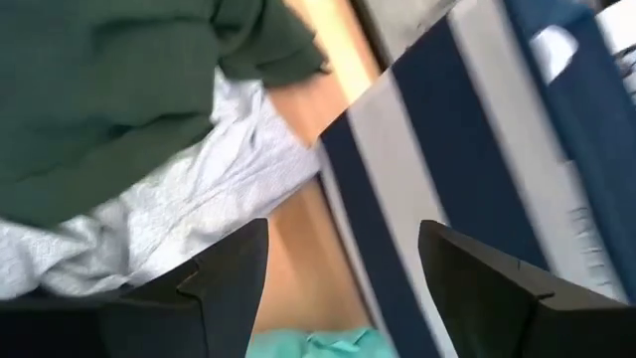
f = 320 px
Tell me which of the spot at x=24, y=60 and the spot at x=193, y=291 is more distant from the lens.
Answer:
spot at x=24, y=60
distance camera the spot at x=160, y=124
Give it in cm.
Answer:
26.0
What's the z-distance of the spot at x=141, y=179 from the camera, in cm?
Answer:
24.2
